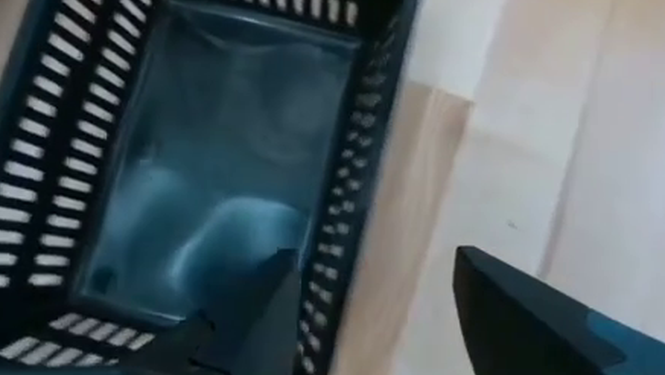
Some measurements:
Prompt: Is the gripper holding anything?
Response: No, there is nothing held between its fingers.

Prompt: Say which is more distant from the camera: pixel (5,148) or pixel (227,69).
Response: Pixel (227,69) is the more distant one.

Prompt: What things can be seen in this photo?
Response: A dark slotted basket, a wooden surface, gripper fingers

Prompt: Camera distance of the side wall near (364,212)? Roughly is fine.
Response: Close to 14 cm.

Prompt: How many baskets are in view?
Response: One basket

